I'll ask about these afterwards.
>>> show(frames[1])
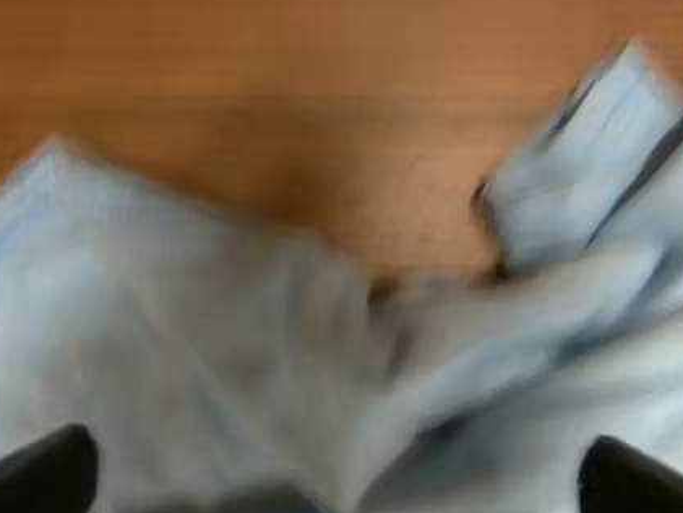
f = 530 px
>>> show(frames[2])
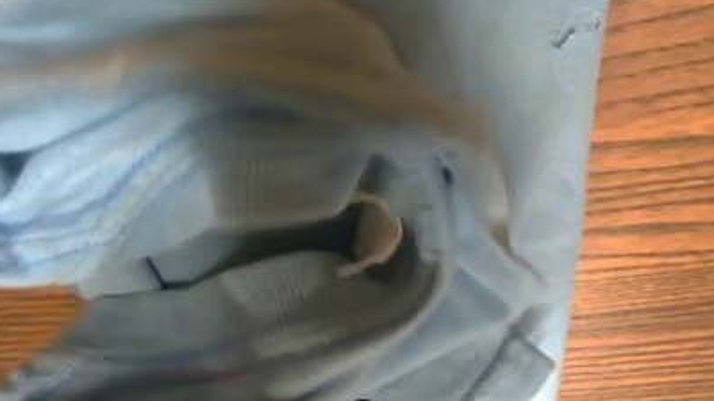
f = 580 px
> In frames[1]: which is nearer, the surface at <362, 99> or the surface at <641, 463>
The surface at <641, 463>.
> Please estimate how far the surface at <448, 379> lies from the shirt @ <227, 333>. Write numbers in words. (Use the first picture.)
Seven centimetres.
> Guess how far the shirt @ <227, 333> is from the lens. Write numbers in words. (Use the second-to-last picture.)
Sixteen centimetres.
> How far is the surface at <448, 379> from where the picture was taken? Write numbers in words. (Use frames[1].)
Sixteen centimetres.
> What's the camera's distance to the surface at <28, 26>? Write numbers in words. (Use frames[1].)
Sixteen centimetres.
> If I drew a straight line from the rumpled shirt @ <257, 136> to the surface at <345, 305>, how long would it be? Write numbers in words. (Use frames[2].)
Five centimetres.
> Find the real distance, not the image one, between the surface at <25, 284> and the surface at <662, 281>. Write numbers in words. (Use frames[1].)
Twenty centimetres.
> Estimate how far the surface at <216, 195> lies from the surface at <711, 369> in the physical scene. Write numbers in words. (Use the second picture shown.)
Nineteen centimetres.
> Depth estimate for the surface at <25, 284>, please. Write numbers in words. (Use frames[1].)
Sixteen centimetres.
